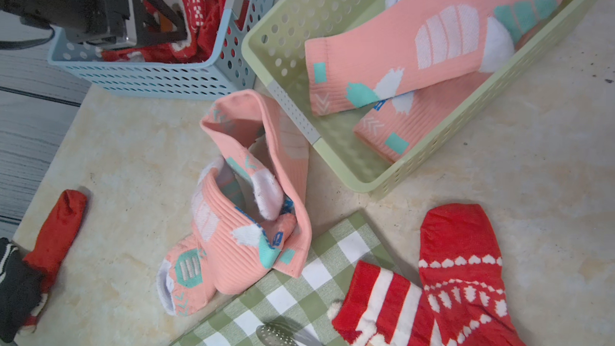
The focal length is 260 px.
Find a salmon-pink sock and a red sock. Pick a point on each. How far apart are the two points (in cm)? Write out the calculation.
Salmon-pink sock: pixel (427, 42), depth ≈ 24.8 cm
Red sock: pixel (461, 263), depth ≈ 23.3 cm
Difference in the image plane ≈ 19.8 cm
Depth difference = 24.8 - 23.3 = 1.5 cm
Total distance = √(difference in the image plane² + depth difference²) = √(19.8² + 1.5²) = 19.9 cm
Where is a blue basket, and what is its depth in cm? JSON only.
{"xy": [208, 80], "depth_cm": 30.9}
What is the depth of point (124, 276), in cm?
36.4
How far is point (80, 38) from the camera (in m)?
0.271
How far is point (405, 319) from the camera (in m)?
0.234
